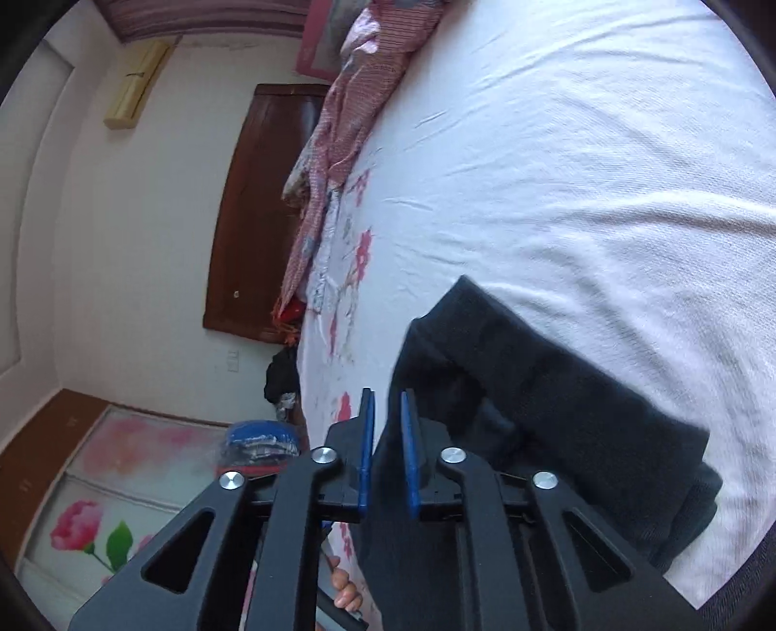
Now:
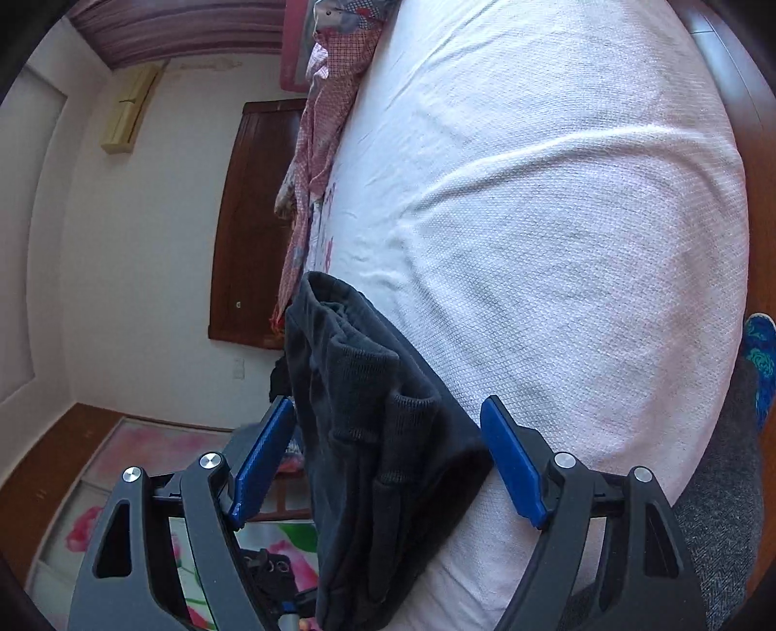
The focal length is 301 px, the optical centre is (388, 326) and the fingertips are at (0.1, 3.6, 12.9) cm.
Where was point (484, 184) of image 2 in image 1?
[719, 225]
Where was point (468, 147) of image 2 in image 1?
[684, 170]
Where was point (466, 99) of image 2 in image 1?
[665, 112]
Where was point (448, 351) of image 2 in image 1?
[665, 408]
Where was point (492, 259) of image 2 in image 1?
[732, 313]
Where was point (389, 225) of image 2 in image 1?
[526, 229]
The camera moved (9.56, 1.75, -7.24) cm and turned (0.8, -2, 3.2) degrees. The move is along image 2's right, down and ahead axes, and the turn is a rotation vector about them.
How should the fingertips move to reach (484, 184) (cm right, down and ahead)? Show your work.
Same point in image 1: (719, 225)
Lens distortion: too large to triangulate
Depth ≈ 12.8 cm
Right of the camera ≈ 4.6 cm
Down from the camera ≈ -6.8 cm
Offset = (right, down, depth) - fingertips = (4.6, -6.8, 12.8) - (0.1, 3.6, 12.9) = (4.5, -10.4, -0.1) cm
Between the fingers? no
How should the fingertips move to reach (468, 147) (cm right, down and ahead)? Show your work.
Same point in image 1: (684, 170)
Lens distortion: too large to triangulate
Depth ≈ 14.1 cm
Right of the camera ≈ 4.4 cm
Down from the camera ≈ -9.9 cm
Offset = (right, down, depth) - fingertips = (4.4, -9.9, 14.1) - (0.1, 3.6, 12.9) = (4.3, -13.5, 1.2) cm
Between the fingers? no
